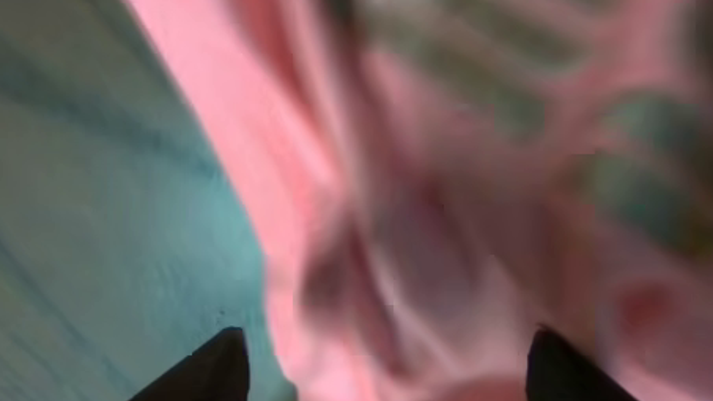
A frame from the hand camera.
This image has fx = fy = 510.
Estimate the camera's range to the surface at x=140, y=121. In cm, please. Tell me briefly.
12.0 cm.
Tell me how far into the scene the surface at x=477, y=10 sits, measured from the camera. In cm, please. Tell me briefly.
I'd say 9.5 cm.
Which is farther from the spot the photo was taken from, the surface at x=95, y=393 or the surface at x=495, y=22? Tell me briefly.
It's the surface at x=95, y=393.
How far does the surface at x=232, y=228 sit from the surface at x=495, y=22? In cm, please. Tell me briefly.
Around 7.4 cm.
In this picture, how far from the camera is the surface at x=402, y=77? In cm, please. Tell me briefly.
Looks like 10.2 cm.
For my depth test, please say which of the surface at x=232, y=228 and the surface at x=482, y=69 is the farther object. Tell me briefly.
I think the surface at x=232, y=228.
